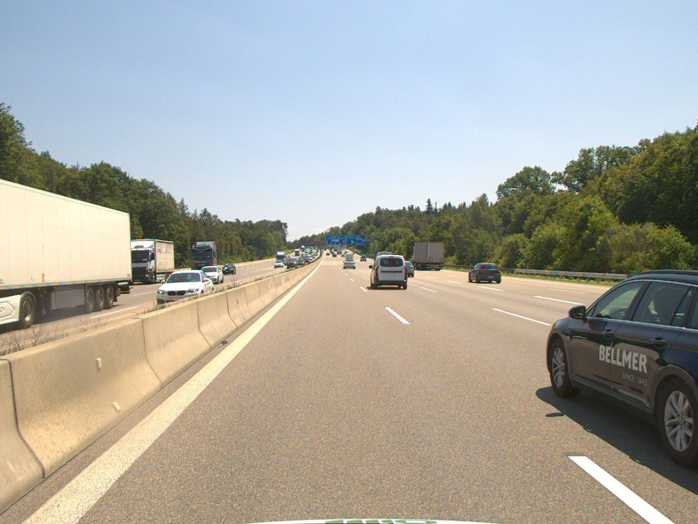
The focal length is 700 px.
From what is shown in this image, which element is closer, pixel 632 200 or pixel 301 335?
pixel 301 335

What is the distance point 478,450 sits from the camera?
576 cm

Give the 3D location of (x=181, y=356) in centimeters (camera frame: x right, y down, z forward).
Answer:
(-231, 124, 967)

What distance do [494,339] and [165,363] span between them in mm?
7361

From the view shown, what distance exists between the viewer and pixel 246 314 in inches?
693

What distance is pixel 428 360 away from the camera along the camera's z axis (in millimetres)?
11058

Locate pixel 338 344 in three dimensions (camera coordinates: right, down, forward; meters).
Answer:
(-0.19, 1.45, 12.98)

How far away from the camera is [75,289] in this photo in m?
24.7

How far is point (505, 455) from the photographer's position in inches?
222

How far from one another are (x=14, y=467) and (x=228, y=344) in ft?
27.1

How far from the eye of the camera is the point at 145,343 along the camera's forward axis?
8.26m

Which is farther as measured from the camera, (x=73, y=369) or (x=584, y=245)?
(x=584, y=245)

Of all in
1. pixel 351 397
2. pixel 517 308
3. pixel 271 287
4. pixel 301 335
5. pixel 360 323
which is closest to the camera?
pixel 351 397

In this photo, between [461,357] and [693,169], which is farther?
[693,169]

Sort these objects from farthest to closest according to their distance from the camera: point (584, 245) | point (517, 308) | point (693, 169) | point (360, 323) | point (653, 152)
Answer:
point (653, 152) > point (584, 245) > point (693, 169) > point (517, 308) > point (360, 323)

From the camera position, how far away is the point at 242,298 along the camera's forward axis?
702 inches

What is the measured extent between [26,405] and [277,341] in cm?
843

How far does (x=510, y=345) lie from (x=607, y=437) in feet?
22.3

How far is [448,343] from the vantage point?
1324cm

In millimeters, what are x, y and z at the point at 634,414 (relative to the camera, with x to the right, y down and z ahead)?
(2648, 1349, 6577)

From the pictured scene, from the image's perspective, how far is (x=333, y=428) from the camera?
6469mm

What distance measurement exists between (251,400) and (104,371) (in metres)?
1.67

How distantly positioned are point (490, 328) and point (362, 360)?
6268 millimetres
